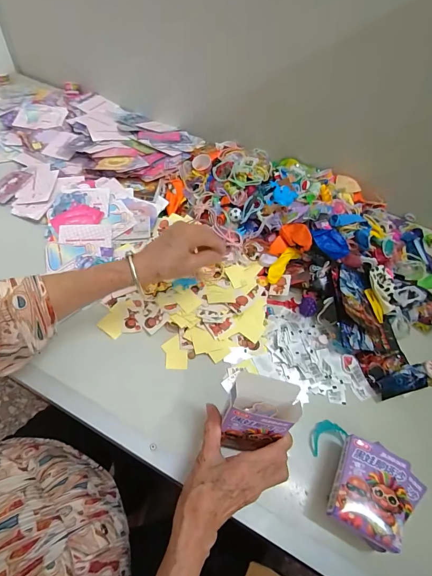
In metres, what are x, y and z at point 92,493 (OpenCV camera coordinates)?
(-0.156, 0.261, 0.363)

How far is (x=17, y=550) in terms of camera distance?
0.696 ft

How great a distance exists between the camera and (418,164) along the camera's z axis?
706mm

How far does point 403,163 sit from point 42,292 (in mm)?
742

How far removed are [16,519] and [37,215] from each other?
18.71 inches

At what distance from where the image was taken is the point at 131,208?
55.6cm

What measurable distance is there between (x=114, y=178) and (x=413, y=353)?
580mm

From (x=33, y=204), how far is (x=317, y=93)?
557mm

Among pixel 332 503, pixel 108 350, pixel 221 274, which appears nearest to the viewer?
pixel 332 503

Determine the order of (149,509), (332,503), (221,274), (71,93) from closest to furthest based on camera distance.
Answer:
(332,503)
(221,274)
(149,509)
(71,93)

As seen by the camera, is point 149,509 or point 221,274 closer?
point 221,274

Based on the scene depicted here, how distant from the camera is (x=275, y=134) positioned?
694 mm

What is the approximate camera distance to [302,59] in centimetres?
56.3

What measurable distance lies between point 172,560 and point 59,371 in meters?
0.26

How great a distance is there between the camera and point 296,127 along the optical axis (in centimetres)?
67.6

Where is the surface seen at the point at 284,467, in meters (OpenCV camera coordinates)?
(0.074, 0.199, 0.336)

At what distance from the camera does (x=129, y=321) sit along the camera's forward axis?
45.4 centimetres

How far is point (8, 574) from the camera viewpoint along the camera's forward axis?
20.0 centimetres

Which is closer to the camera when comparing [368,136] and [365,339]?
[365,339]

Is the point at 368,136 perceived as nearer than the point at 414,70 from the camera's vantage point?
No

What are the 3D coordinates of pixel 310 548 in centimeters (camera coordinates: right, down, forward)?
(10.5, 29.0, 33.4)

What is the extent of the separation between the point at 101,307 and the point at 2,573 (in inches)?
12.58

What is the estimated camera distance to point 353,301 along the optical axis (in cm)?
47.5
